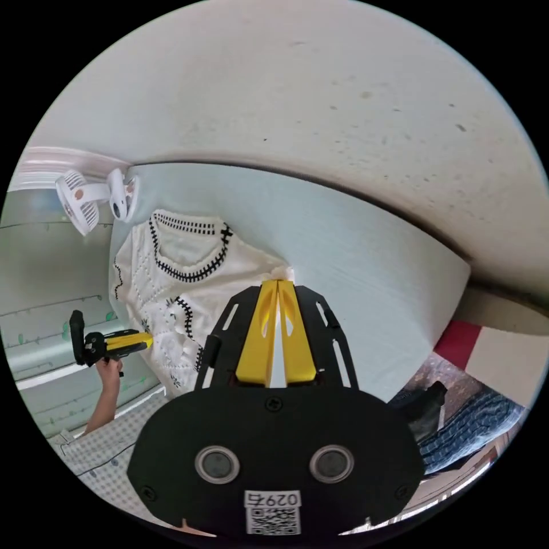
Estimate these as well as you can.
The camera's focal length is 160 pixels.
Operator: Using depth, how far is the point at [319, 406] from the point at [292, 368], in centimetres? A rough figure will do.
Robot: 2 centimetres
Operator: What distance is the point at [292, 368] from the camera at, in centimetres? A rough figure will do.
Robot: 6 centimetres
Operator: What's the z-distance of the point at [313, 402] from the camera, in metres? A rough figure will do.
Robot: 0.04 metres
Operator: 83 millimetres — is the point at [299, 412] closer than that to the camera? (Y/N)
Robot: Y
